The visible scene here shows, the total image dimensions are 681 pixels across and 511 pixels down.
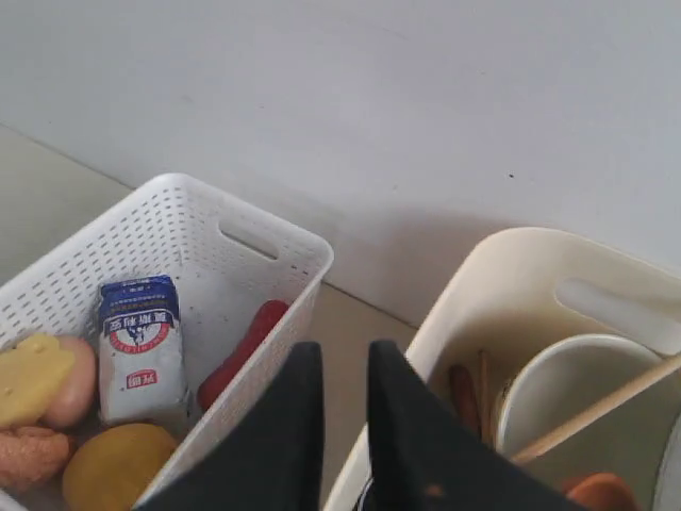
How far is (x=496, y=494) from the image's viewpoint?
6.2 centimetres

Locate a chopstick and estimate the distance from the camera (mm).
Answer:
[617, 399], 256 mm

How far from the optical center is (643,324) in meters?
0.311

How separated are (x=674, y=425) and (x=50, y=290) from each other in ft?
1.236

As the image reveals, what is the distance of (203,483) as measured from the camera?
67 millimetres

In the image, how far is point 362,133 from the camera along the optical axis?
338mm

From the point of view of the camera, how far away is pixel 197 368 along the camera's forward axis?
37.2 cm

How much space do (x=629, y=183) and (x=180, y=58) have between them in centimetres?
30.0

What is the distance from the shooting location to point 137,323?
0.339 metres

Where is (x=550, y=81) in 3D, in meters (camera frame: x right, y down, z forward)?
(0.106, -0.077, 0.263)

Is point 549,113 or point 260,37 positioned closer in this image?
point 549,113

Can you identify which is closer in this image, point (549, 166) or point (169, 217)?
point (549, 166)

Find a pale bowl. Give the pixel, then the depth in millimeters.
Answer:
(563, 389), 330 millimeters

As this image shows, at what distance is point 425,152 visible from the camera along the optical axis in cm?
32.3

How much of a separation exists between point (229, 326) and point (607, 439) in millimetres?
263

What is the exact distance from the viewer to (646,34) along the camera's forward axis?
0.759 feet

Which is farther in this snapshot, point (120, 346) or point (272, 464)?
point (120, 346)

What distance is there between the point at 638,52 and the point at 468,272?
13.0 centimetres

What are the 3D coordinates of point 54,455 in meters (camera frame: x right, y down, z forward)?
(-0.149, 0.115, 0.278)
